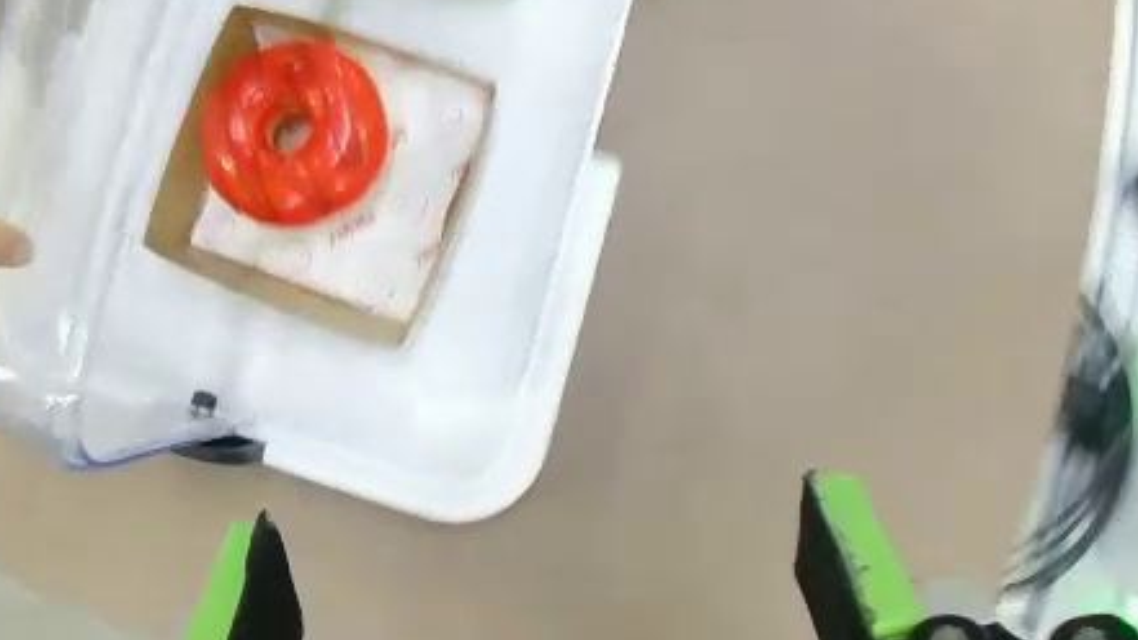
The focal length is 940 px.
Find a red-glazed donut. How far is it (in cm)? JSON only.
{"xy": [308, 91], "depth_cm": 41.2}
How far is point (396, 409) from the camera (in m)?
0.426
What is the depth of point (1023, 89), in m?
0.445
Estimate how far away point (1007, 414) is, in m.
0.427
